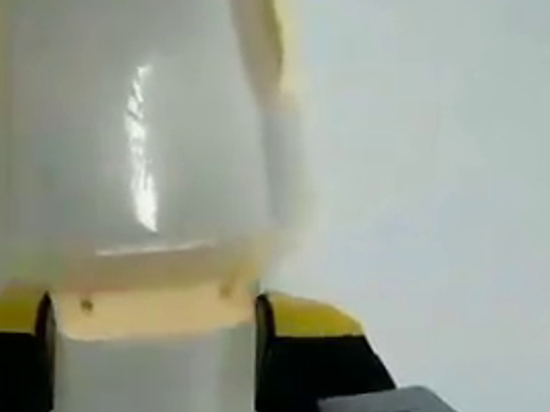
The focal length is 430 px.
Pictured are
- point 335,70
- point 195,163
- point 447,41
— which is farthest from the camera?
point 447,41

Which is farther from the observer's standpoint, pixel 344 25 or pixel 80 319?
pixel 344 25

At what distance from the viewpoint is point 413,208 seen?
17.4 centimetres

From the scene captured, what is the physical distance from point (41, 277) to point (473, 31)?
0.784 ft

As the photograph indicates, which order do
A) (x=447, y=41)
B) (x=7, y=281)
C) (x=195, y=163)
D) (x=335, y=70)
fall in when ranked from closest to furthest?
(x=7, y=281), (x=195, y=163), (x=335, y=70), (x=447, y=41)

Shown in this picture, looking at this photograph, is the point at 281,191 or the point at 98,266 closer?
the point at 98,266

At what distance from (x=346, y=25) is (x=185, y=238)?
0.382 feet

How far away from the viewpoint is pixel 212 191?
14.5 centimetres

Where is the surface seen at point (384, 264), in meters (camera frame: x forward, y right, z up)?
(0.165, 0.044, -0.024)

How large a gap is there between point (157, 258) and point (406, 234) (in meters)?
0.098

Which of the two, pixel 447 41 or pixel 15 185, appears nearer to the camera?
pixel 15 185

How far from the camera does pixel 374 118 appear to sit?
175 mm

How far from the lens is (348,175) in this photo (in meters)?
0.166

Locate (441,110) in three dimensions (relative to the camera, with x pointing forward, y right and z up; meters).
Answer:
(0.190, 0.080, 0.039)

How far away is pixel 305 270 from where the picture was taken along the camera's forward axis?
0.505 ft

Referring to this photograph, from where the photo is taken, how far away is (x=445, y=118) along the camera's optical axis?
0.623 feet

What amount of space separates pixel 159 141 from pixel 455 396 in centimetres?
17.0

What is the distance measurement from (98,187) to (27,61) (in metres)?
0.054

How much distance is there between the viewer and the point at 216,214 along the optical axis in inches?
5.68

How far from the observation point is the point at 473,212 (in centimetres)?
18.7

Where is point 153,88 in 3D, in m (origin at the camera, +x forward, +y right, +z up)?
(0.142, -0.042, 0.041)

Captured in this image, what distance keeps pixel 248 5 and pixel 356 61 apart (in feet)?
0.172

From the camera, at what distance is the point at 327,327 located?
10.2 centimetres
